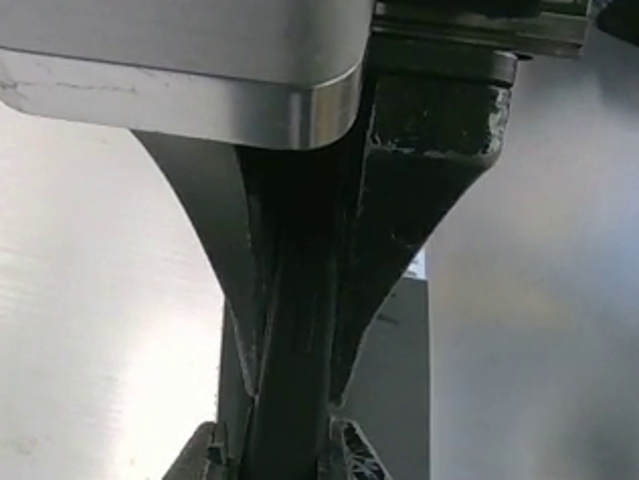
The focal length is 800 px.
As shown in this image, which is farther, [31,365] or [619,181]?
[619,181]

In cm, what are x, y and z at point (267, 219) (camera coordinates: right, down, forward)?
(-1.1, -0.4, 16.5)

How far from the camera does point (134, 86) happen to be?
0.102 meters

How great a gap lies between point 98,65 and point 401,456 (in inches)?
18.81

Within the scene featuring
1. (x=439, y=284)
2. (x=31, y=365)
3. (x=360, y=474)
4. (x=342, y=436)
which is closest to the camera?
(x=360, y=474)

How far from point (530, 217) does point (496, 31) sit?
1.863 feet

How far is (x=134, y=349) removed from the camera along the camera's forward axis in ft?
1.532

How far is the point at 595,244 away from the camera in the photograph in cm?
72.2

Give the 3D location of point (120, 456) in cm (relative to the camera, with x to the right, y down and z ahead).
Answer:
(-11.4, 12.3, 43.8)

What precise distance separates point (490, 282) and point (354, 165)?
49.5 centimetres

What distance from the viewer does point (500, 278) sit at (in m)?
0.646

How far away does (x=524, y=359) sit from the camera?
630 millimetres

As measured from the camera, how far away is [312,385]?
13.2 centimetres

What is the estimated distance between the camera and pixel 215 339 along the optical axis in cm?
49.8

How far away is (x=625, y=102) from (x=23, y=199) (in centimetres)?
60.8

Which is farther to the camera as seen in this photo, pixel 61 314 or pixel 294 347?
pixel 61 314

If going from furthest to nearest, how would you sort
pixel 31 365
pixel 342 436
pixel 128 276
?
pixel 128 276
pixel 31 365
pixel 342 436

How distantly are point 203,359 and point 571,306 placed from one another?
0.343 meters

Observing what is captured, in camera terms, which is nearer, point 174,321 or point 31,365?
point 31,365

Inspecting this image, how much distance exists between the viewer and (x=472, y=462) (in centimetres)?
56.8

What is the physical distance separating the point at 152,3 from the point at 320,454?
0.070 meters

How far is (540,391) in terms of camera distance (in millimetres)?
627

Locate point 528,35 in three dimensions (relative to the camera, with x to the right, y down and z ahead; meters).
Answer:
(0.037, -0.036, 0.147)
